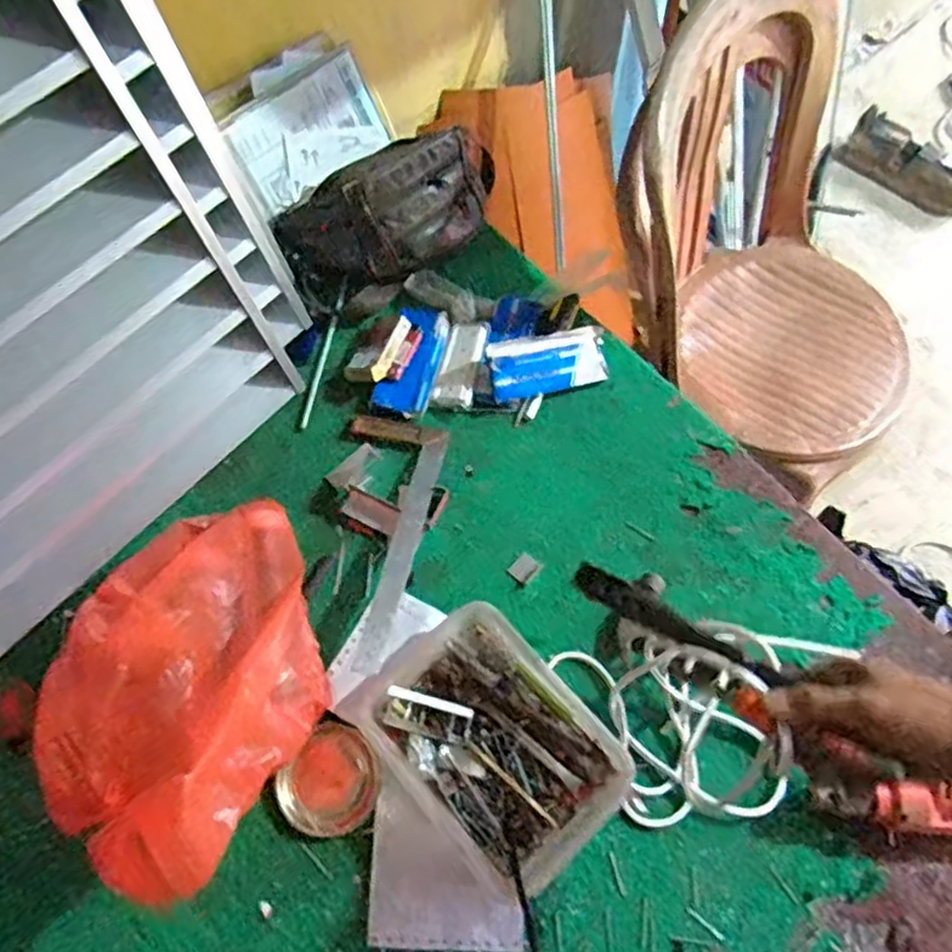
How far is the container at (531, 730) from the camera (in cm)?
69.2
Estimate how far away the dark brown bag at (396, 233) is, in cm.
91.1
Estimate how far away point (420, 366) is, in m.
0.87
